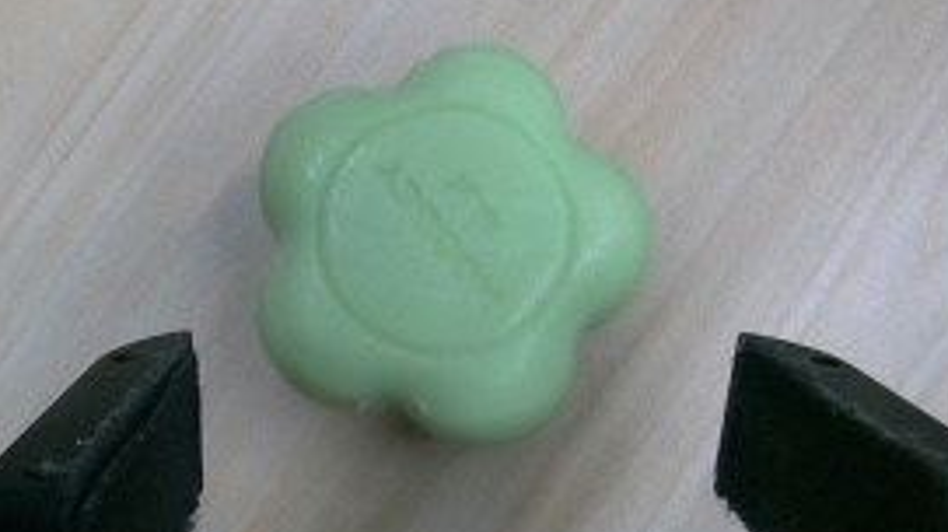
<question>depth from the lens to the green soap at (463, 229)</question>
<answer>4.5 in or so.</answer>
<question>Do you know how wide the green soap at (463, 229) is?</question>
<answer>Looks like 2.2 in.</answer>
